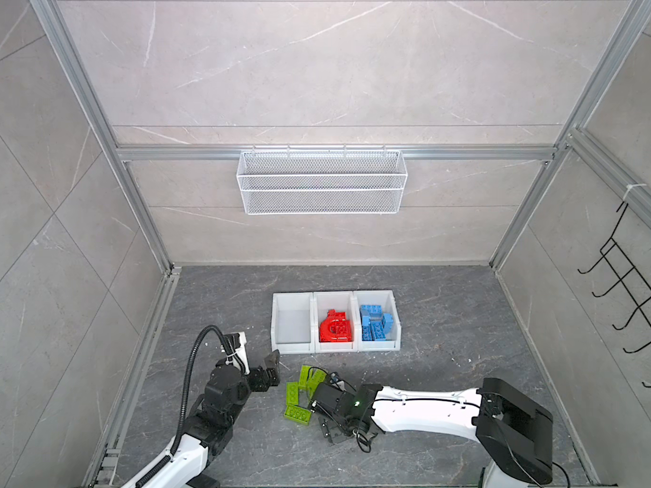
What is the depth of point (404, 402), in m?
0.557
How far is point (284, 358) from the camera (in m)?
0.994
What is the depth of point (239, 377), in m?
0.639
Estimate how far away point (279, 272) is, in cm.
121.6
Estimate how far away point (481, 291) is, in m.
1.168
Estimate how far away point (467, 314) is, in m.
1.104
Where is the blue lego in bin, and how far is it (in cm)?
(367, 332), 102.1 cm
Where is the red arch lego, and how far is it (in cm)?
(335, 327), 101.5 cm
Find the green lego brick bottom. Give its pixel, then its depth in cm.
(296, 412), 87.2 cm
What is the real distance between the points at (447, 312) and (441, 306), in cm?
2.8
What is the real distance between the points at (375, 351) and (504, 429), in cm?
56.5
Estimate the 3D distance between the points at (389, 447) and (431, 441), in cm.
10.8
